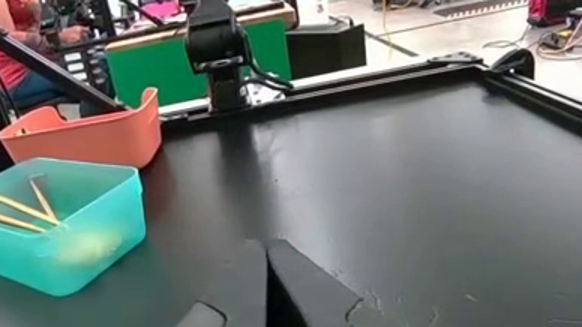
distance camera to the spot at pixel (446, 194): 0.464 metres
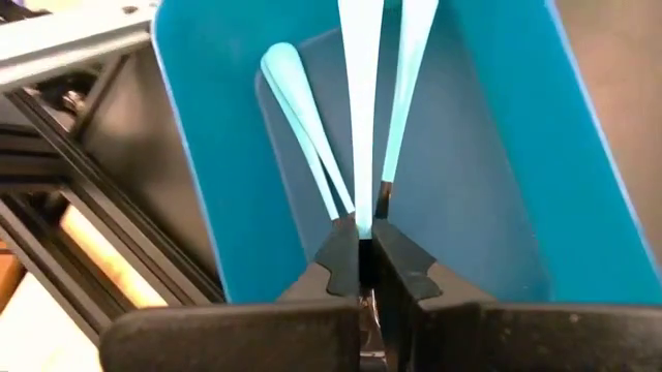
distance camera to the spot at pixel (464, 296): 0.061 metres
